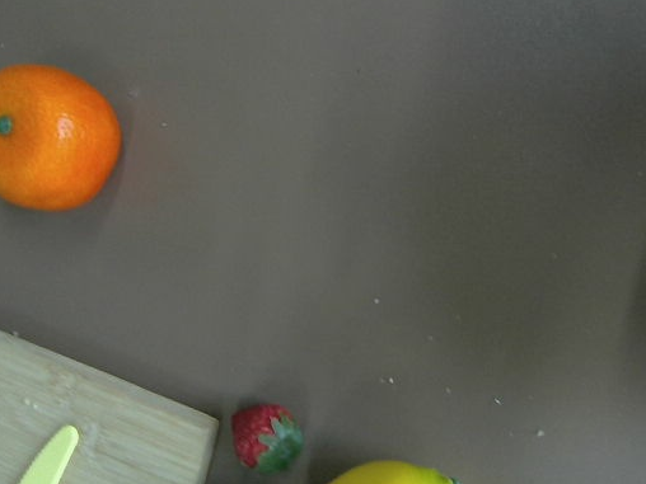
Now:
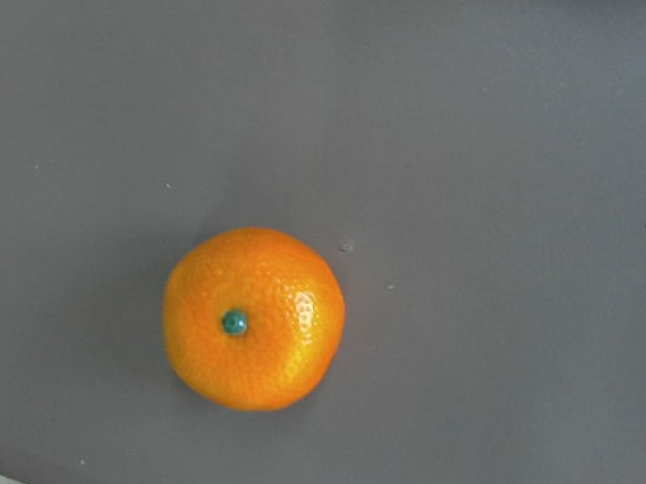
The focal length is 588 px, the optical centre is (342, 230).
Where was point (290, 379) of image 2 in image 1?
[44, 171]
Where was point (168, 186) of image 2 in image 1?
[3, 46]
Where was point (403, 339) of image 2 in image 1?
[173, 167]
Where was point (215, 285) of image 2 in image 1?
out of view
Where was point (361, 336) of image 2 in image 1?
[142, 165]
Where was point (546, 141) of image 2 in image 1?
[284, 2]
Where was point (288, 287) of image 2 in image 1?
[43, 98]
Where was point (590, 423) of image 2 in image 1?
[310, 233]
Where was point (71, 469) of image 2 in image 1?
out of view
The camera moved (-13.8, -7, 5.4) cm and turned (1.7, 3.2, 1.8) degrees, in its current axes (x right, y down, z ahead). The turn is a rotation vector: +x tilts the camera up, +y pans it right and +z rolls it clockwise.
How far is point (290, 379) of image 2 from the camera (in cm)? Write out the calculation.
Same point in image 1: (44, 171)
Lens distortion: small
With the camera's turn undone = (44, 171) rotated by (-1.7, -3.2, -1.8) degrees = (1, 197)
Disparity in x = 1 - 290 = -289 px
Pixels from centre = 1 - 342 = -341 px
Depth = (focal length * move right - pixels from centre * move ahead) / disparity = (588 * (-13.8) - (-341) * 5.4) / (-289) = (-8114.4 - (-1841.4)) / (-289) = -6273 / (-289) = 21.7 cm
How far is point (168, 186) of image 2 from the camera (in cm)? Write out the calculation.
Same point in image 1: (3, 46)
Lens distortion: small
With the camera's turn undone = (3, 46) rotated by (-1.7, -3.2, -1.8) degrees = (-45, 70)
Disparity in x = -45 - 168 = -213 px
Pixels from centre = -45 - 342 = -387 px
Depth = (focal length * move right - pixels from centre * move ahead) / disparity = (588 * (-13.8) - (-387) * 5.4) / (-213) = (-8114.4 - (-2089.8)) / (-213) = -6024.6 / (-213) = 28.3 cm
